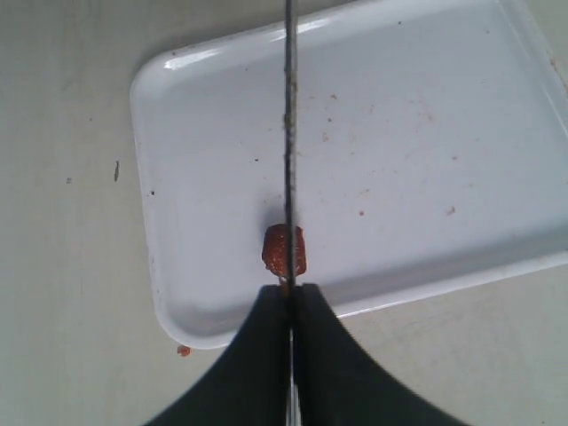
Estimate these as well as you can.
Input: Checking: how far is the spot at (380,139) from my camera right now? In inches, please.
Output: 10.8 inches or so.
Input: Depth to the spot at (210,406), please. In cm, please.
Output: Roughly 6.6 centimetres.
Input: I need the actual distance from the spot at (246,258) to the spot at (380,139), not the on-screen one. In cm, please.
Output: About 11.1 centimetres.
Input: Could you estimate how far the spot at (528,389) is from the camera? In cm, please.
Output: Roughly 22.1 centimetres from the viewpoint.
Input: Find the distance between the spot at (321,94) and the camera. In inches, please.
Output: Depth: 11.4 inches.
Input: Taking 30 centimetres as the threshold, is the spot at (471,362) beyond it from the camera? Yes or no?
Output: No
